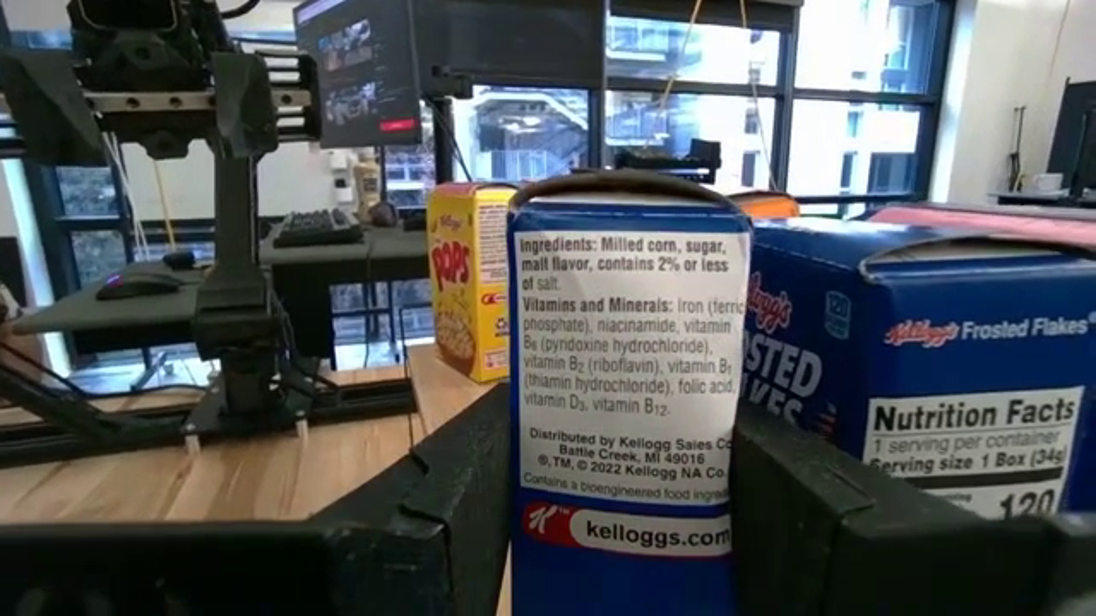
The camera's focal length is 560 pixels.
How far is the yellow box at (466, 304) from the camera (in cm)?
37.2
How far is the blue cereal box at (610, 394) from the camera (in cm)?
8.7
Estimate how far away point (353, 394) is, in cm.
69.5
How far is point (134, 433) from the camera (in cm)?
58.3
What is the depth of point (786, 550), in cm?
6.9
